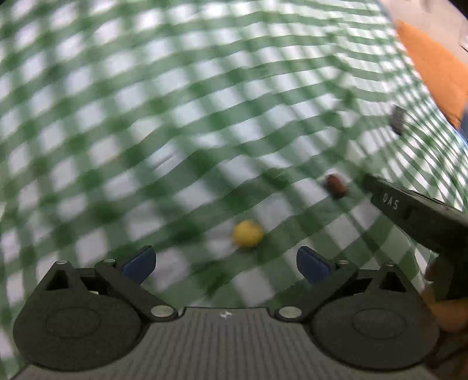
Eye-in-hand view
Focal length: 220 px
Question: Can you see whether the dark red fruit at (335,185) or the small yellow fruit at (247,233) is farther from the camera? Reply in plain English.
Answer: It would be the dark red fruit.

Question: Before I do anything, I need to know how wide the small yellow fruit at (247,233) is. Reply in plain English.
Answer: That'd be about 1.1 in.

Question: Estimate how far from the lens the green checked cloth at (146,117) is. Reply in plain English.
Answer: 10.7 in or so.

